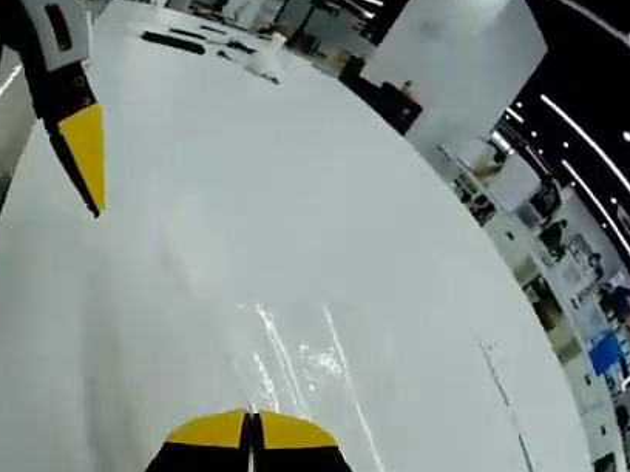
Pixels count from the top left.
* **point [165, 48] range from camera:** 596 mm.
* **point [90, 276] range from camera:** 175 mm.
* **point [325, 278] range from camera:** 325 mm.
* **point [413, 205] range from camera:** 691 mm.
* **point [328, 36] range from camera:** 4914 mm.
